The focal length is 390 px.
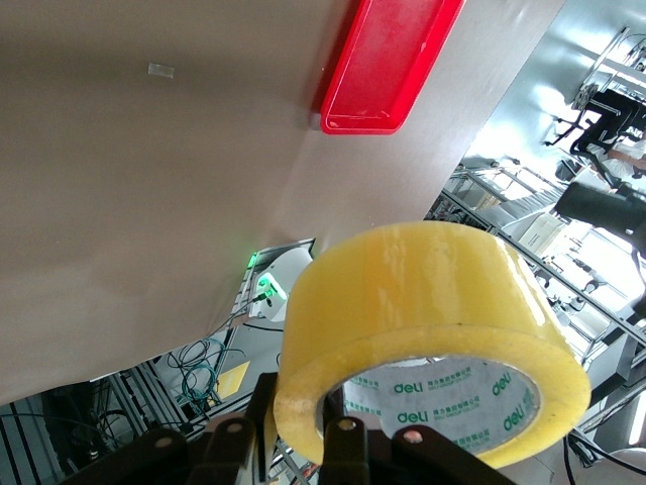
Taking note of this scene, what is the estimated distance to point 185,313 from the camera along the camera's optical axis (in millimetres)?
854

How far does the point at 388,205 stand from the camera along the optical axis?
1.195 metres

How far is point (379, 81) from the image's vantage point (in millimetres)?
776

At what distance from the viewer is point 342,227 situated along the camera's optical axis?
42.78 inches

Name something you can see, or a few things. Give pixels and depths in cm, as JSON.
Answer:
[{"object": "tape", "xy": [424, 293], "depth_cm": 10.9}]

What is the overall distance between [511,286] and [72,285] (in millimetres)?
662

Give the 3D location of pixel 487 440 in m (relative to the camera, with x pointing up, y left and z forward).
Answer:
(-0.077, -0.065, 0.156)

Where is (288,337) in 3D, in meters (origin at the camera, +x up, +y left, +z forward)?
(-0.031, 0.013, 0.134)

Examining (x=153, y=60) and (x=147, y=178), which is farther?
(x=147, y=178)

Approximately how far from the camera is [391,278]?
115 millimetres

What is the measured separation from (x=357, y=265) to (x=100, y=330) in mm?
736

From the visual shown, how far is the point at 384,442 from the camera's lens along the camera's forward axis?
116 millimetres

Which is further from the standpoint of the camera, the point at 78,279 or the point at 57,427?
the point at 57,427

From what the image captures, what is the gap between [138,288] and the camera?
703mm

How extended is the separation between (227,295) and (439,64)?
72.1 centimetres

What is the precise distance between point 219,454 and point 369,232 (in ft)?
0.262

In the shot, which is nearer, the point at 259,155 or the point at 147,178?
the point at 147,178

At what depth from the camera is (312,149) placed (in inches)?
30.61
